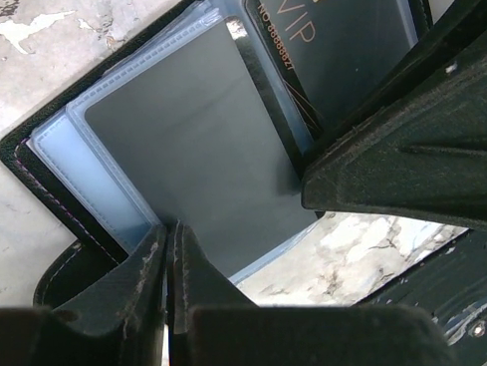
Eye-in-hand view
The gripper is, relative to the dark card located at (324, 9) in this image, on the left.
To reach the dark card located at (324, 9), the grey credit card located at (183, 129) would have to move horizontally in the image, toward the right.
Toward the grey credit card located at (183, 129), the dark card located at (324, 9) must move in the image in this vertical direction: down.
